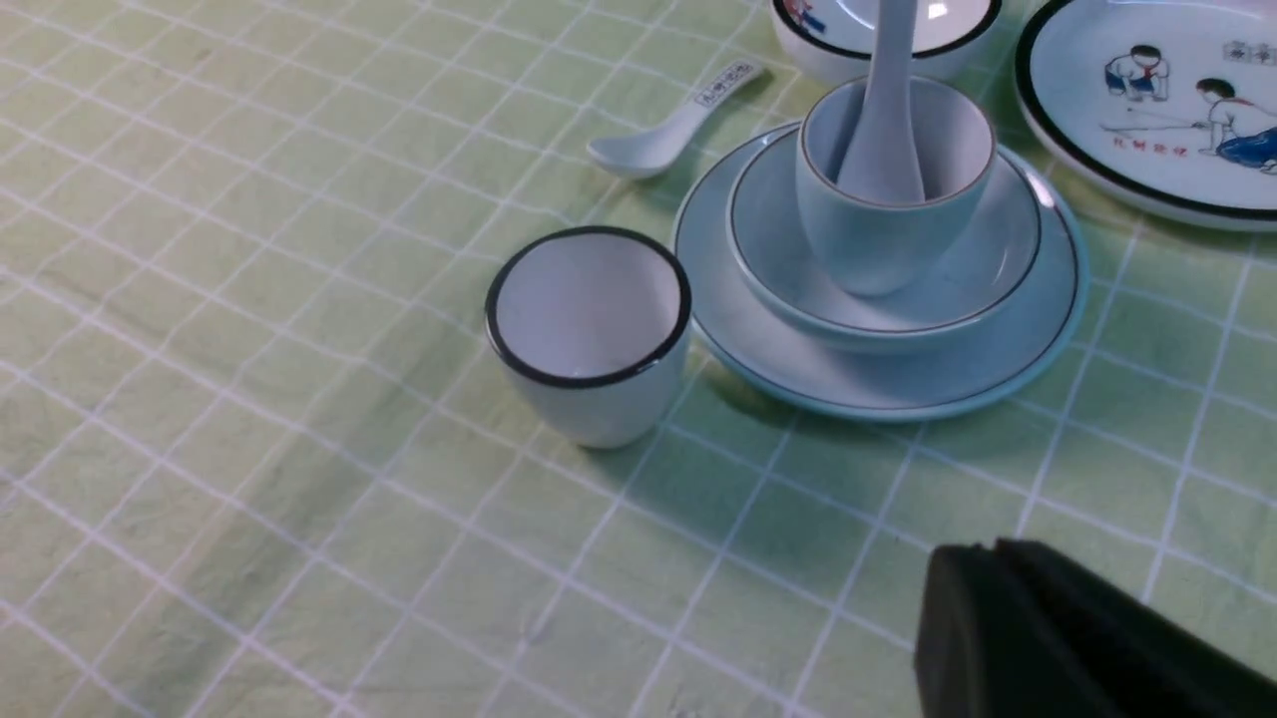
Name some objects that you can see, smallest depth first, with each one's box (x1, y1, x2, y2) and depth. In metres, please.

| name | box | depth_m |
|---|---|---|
| white cup | [795, 77, 997, 296] | 0.359 |
| white spoon | [836, 0, 925, 204] | 0.367 |
| white cup | [485, 226, 691, 449] | 0.374 |
| white plate | [727, 131, 1042, 353] | 0.378 |
| white plate | [674, 125, 1089, 422] | 0.379 |
| white plate | [1016, 0, 1277, 231] | 0.466 |
| white spoon | [588, 60, 763, 179] | 0.474 |

